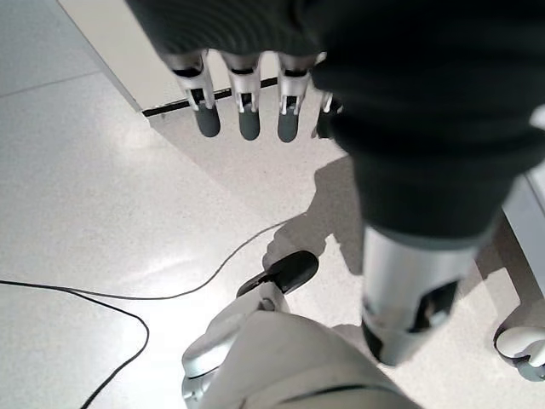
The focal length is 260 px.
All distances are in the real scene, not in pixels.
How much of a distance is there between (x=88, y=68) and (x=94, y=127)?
0.574 ft

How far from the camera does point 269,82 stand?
706mm

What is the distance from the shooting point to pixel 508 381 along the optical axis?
1.872 ft

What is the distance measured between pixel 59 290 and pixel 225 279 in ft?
1.25

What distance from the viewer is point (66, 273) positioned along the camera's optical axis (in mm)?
616

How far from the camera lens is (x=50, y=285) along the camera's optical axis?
61.2 centimetres

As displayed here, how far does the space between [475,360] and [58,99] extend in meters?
1.20

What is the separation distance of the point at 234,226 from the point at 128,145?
0.35 metres

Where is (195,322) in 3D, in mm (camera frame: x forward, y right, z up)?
(597, -168, -222)

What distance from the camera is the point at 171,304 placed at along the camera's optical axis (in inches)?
23.87

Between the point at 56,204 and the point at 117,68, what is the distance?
1.180 feet

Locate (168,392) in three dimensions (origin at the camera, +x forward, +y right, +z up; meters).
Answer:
(0.555, -0.212, -0.352)

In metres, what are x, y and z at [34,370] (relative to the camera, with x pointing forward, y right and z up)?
(0.583, -0.520, -0.322)

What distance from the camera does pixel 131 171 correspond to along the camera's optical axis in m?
0.67

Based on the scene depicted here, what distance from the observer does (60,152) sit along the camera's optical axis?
675 mm

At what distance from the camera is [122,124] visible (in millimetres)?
688

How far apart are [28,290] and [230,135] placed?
23.61 inches

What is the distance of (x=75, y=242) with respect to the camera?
63.1cm
